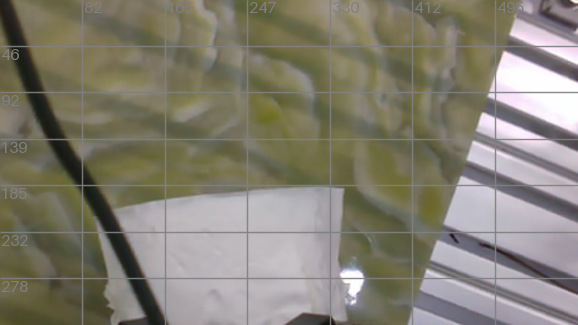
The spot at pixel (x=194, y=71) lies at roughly 13.4 in from the camera.
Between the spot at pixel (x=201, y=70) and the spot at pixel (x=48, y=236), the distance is 4.7 in.
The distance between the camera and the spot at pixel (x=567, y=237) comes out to 15.2 in.
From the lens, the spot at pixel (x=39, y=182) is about 12.6 in away.
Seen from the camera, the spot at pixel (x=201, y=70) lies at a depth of 13.5 in.
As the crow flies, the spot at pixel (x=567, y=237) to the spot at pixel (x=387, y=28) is 6.4 in.
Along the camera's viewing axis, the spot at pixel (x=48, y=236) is 12.6 in out.
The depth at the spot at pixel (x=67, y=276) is 12.6 in.
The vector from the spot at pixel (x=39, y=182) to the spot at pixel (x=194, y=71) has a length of 4.0 in.
